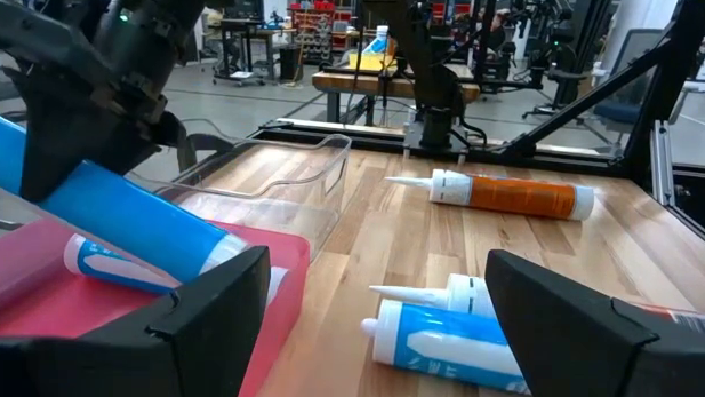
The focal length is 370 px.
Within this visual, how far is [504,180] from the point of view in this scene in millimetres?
545

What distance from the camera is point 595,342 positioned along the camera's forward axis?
66 millimetres

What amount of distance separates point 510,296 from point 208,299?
72 millimetres

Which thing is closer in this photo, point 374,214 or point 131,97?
point 131,97

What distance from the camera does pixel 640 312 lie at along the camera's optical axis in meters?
0.07

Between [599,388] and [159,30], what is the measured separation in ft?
1.04

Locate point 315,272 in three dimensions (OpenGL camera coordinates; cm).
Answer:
(-3.9, -8.1, -40.2)

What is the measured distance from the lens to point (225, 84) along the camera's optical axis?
462.6 cm

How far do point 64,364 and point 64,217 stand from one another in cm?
24.4

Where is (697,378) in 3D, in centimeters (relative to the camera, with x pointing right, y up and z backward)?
(4.7, -2.4, -4.9)

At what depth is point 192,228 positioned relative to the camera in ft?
0.74

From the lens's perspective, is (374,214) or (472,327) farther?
(374,214)

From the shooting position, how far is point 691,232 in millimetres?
510

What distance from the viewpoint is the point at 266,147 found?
2.567 feet

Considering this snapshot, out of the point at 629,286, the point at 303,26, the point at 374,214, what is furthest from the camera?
the point at 303,26

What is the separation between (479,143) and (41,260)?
73.0 cm

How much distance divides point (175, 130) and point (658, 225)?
63.8 centimetres

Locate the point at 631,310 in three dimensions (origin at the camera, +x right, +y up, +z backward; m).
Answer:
(0.053, -0.021, -0.069)

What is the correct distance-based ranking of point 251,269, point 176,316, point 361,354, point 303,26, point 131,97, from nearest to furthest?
point 176,316
point 251,269
point 131,97
point 361,354
point 303,26

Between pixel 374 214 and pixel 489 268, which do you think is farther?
pixel 374 214

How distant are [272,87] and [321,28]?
34.94 inches

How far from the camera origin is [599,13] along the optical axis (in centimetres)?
195.6

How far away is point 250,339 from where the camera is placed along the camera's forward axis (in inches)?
3.55
